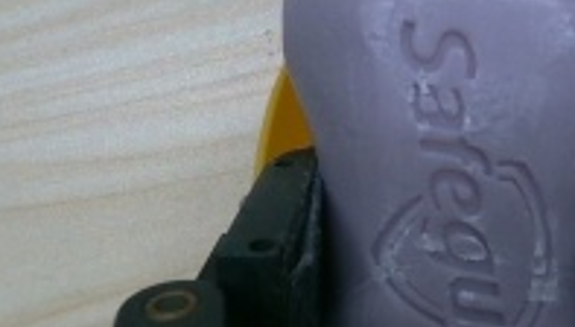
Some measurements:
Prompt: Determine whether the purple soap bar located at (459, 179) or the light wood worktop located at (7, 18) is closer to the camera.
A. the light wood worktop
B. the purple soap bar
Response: B

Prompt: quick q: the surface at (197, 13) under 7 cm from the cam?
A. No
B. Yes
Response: A

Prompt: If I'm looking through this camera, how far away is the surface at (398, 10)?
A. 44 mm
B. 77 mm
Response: B

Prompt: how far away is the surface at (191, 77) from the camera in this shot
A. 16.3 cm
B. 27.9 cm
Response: A

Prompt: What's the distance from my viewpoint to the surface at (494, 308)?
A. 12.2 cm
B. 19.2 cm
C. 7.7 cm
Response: C

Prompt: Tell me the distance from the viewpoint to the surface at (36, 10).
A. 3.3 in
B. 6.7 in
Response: B

